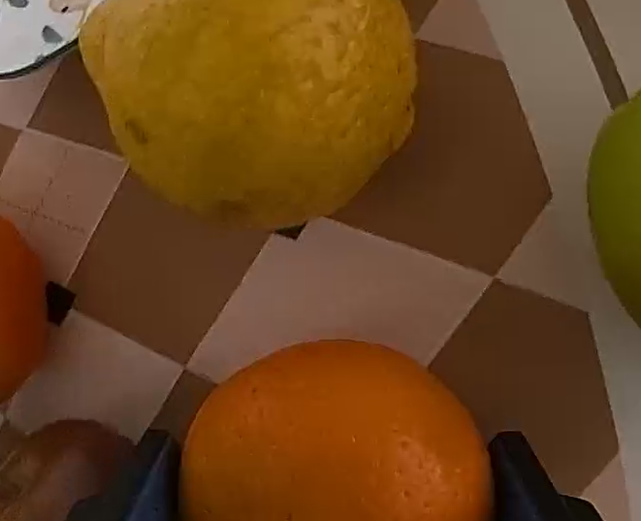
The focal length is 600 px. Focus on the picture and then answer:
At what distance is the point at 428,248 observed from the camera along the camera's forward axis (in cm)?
13.5

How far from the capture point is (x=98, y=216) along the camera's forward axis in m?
0.167

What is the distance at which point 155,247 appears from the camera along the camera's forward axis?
160 millimetres

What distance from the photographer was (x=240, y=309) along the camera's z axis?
0.151 metres

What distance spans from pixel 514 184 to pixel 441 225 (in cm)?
1.9

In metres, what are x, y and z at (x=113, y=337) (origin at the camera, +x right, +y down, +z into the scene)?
(-0.060, 0.022, 0.165)

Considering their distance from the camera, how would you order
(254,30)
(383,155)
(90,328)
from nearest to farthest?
(254,30) < (383,155) < (90,328)

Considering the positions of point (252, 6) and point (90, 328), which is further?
point (90, 328)

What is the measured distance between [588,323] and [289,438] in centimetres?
7.2

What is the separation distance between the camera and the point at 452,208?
0.133 metres

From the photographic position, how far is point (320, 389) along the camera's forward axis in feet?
0.325

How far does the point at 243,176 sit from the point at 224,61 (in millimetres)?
19

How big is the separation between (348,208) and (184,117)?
0.059m

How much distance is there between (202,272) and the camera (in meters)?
0.155

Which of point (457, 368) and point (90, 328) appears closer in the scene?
point (457, 368)

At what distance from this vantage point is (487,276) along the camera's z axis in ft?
0.427

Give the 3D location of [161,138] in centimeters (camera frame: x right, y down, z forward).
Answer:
(-2.6, -2.0, 9.4)

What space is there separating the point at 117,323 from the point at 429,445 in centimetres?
10.5

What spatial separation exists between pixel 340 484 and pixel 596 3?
0.387 ft

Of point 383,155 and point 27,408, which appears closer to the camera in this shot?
point 383,155

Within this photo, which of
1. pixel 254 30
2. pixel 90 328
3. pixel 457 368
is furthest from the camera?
pixel 90 328

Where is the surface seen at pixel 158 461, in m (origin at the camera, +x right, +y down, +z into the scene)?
(-0.030, 0.037, 0.103)

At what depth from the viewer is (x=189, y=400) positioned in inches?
6.17
